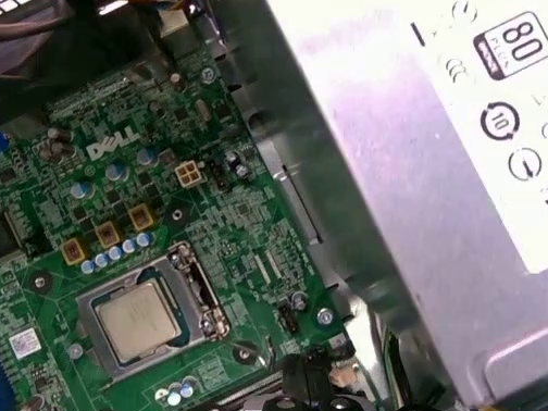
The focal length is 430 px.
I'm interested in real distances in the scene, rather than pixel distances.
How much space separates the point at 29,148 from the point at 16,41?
73mm

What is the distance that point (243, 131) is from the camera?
0.21m

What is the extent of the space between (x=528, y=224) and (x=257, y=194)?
15.1cm

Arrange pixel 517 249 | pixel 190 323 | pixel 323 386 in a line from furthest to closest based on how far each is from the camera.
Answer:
pixel 190 323 → pixel 323 386 → pixel 517 249

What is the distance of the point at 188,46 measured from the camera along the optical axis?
0.673ft

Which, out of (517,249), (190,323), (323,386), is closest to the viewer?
(517,249)

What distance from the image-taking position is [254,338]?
212mm

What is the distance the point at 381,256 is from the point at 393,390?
0.514 ft

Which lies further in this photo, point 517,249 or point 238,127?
point 238,127

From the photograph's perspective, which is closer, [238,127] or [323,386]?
[323,386]

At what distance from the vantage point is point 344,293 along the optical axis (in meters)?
0.22

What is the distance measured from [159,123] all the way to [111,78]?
3.3cm

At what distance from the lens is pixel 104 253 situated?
210mm

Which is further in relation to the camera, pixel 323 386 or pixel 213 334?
pixel 213 334

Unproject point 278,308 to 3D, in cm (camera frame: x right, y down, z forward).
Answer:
(0.2, 5.0, 21.1)

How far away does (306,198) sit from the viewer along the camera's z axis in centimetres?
21.4

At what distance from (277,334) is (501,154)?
16.2 centimetres

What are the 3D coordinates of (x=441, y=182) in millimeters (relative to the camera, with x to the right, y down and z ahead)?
(28, -4, 71)

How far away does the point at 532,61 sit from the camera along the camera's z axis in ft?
0.23

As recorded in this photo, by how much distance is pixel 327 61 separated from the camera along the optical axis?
7.2 centimetres

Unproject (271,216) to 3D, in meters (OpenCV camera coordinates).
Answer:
(-0.001, 0.006, 0.213)

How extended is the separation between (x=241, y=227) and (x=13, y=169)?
11.7 centimetres

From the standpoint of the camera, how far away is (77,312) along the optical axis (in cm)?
21.0
